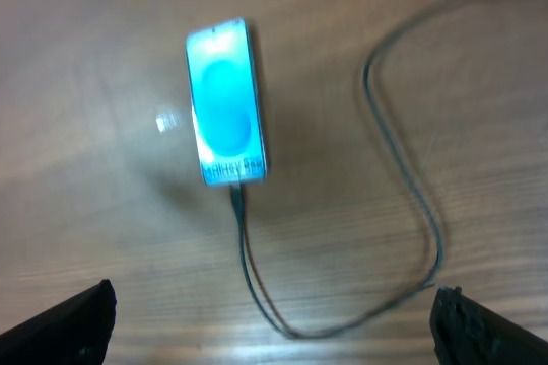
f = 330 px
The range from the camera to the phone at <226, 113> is 32 centimetres.
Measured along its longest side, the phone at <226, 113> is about 15 centimetres.
